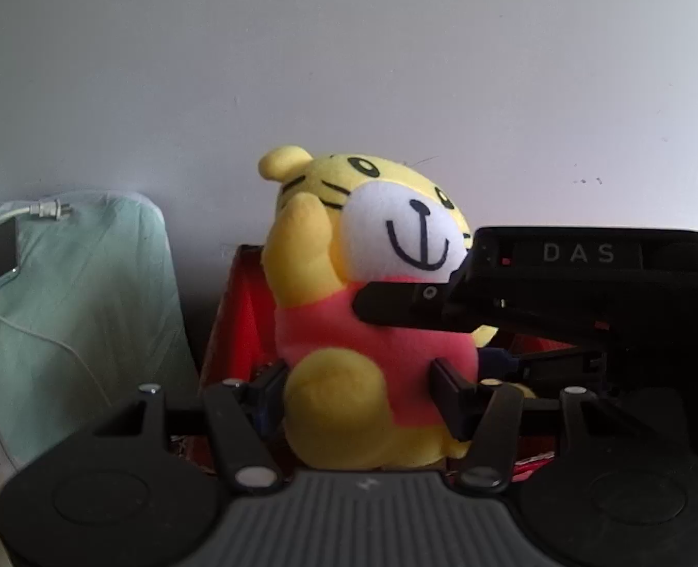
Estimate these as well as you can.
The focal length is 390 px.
larger camera distance the tiger plush at (x=375, y=341) or pixel (x=360, y=43):
Pixel (x=360, y=43).
nearer item, pixel (x=573, y=112) vs pixel (x=315, y=460):
Pixel (x=315, y=460).
pixel (x=567, y=191) z distance from camera:
38.1 cm.
the tiger plush at (x=375, y=341) to pixel (x=344, y=297) straight line:
2.2 cm.
lens-to-pixel (x=93, y=145) distance:
37.9 cm.
depth reading for pixel (x=344, y=297):
15.3 cm.
pixel (x=403, y=188) range from camera:
17.0 cm.
